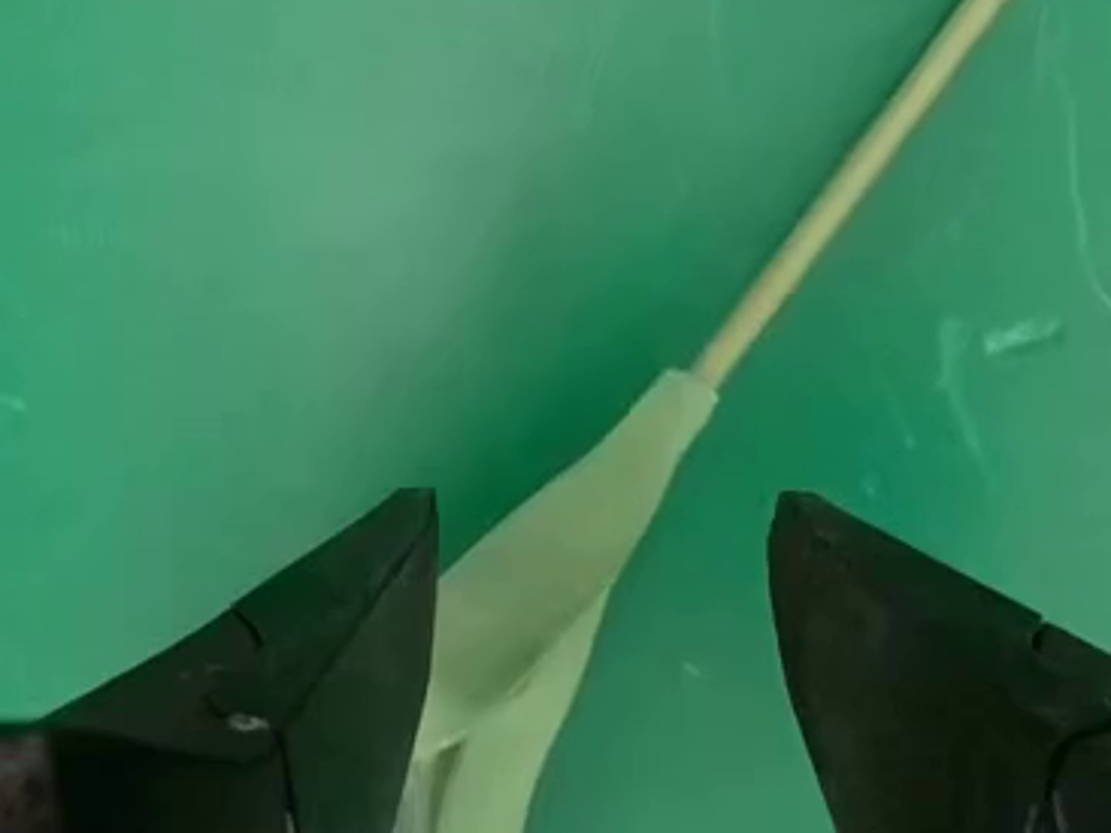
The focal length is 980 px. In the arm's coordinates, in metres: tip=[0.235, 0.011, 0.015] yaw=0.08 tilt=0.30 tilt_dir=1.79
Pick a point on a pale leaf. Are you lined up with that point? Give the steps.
Pale leaf: pixel (573, 564)
Spot straight below the gripper: (604, 498)
Offset right in the picture ≈ -0.005 m
Offset up in the picture ≈ -0.009 m
Picture right, in the arm's axes = (cos(yaw), sin(yaw)) = (cos(0.08), sin(0.08)) = (0.997, 0.080)
Picture up, in the arm's axes = (-sin(yaw), cos(yaw)) = (-0.080, 0.997)
Move = offset right × picture right + offset up × picture up = -0.005 × (0.997, 0.080) + (-0.009) × (-0.080, 0.997) = (-0.004, -0.009) m
Goal = tip + move = (0.235, 0.011) + (-0.004, -0.009) = (0.231, 0.002) m
Distance to move = √((-0.004)² + (-0.009)²) = 0.010 m
Lined up (within 0.02 m)? 0.010 < 0.02, so yes
